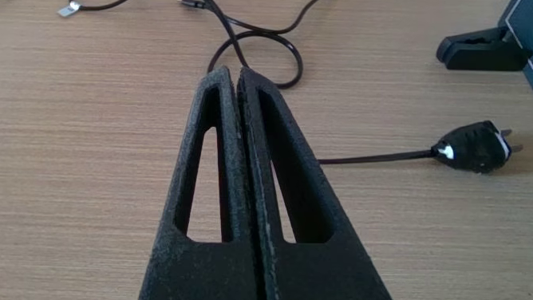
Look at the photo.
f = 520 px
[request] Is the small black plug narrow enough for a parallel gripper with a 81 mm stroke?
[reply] Yes.
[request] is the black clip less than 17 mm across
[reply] No.
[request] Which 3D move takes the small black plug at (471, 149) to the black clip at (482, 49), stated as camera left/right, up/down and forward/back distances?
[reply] Right: 42 mm, up: 73 mm, forward: 62 mm.
